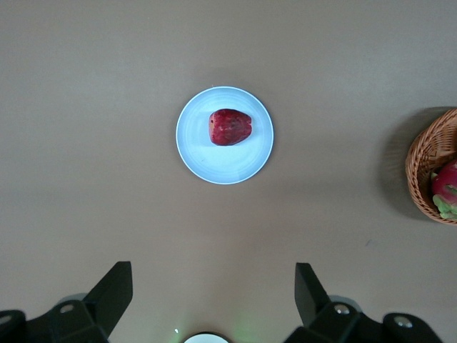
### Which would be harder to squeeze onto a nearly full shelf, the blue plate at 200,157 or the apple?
the blue plate

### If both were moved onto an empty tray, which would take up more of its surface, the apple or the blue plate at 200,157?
the blue plate

